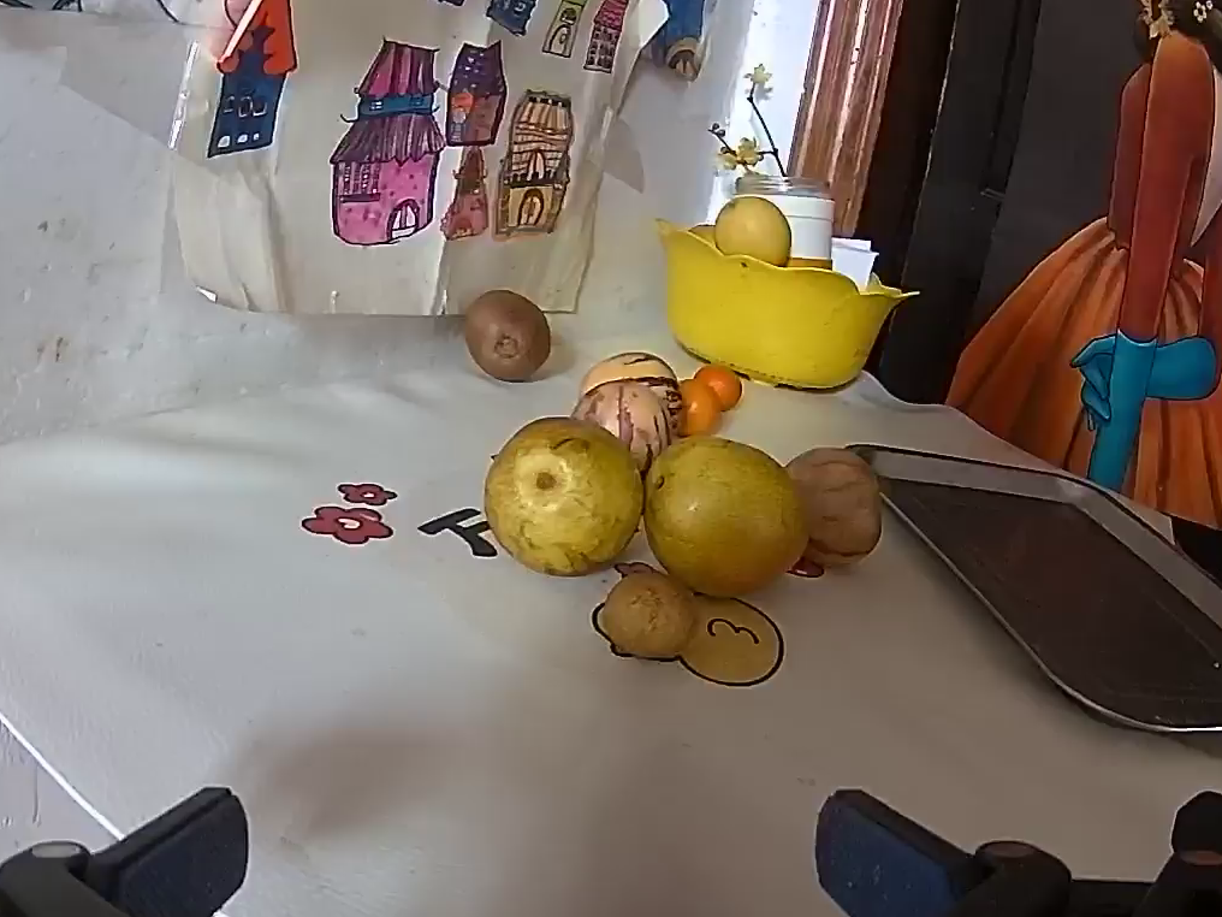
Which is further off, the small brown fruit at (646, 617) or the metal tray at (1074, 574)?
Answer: The metal tray, by depth.
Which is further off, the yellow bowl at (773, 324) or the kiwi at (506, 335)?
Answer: The yellow bowl, by depth.
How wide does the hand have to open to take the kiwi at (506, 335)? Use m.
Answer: About 0.056 m, judging by the image.
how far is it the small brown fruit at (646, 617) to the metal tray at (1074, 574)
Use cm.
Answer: I get 30.1 cm.
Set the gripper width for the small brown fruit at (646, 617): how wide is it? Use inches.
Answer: Around 1.1 in across.
